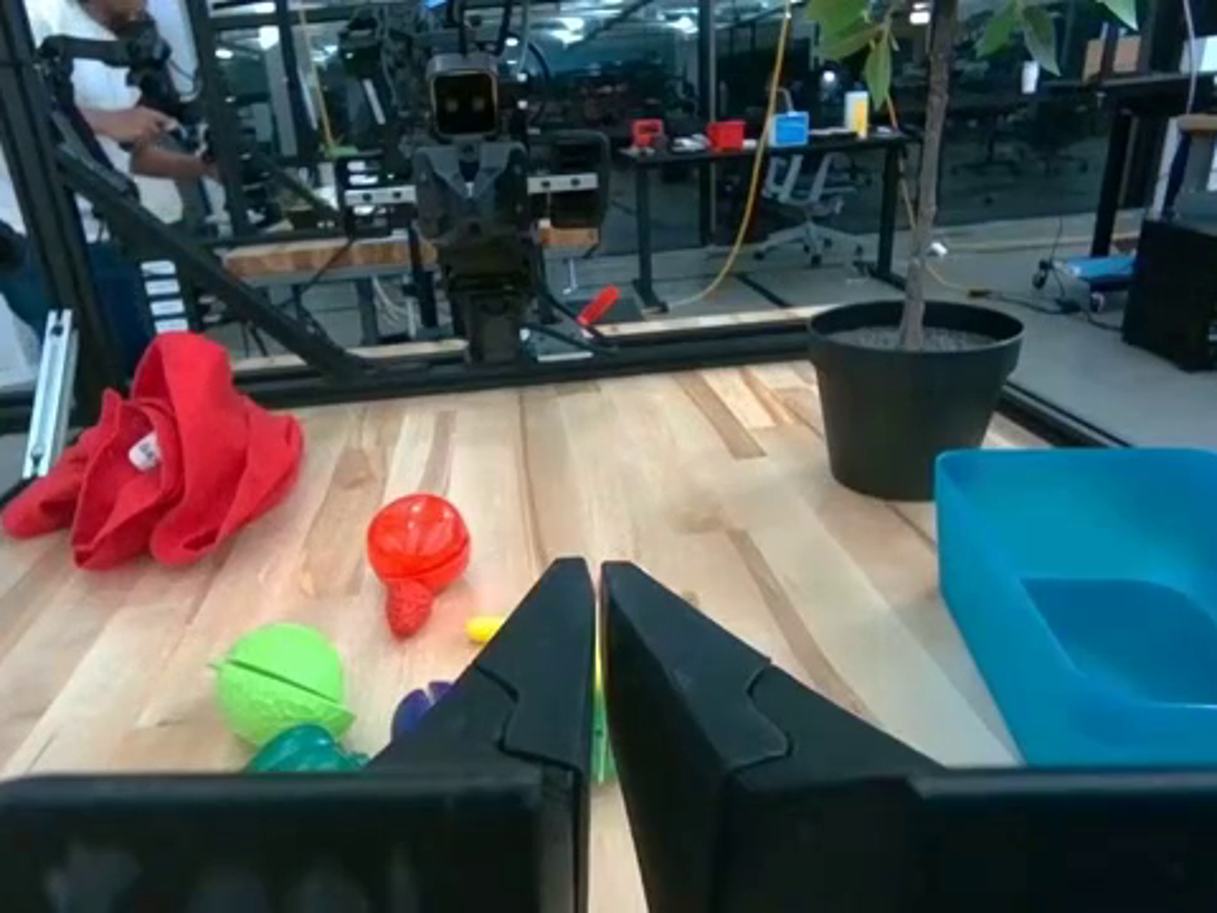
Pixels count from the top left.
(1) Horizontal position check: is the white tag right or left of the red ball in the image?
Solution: left
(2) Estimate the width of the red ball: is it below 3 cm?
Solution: nope
